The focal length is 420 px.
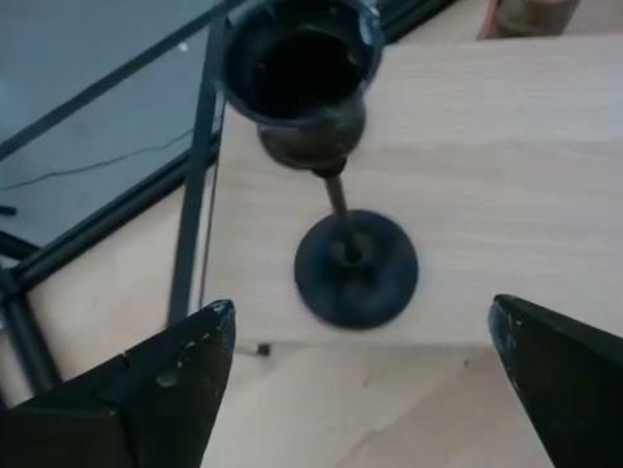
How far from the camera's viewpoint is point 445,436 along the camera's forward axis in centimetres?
33.5

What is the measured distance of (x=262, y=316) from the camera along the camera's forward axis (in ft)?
0.766

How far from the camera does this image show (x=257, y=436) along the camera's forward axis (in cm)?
35.4

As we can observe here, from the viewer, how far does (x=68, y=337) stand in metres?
0.405

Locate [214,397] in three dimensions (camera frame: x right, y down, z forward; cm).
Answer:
(-2.1, 3.6, 9.3)

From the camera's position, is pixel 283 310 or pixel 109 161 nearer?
pixel 283 310

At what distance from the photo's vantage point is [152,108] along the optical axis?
60.83 inches

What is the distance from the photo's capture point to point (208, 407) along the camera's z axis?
0.089 m

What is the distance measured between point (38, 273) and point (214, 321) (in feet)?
1.337

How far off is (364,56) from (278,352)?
324 mm

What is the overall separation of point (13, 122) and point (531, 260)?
6.384 feet

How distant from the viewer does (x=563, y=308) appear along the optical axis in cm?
21.5

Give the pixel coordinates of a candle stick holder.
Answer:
[344, 209]

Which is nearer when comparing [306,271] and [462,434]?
[306,271]

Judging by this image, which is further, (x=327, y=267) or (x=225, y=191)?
(x=225, y=191)

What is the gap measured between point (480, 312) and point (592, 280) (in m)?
0.062

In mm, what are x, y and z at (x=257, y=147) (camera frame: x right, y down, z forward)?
(-34, -55, 269)

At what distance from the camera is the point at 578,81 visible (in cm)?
25.6
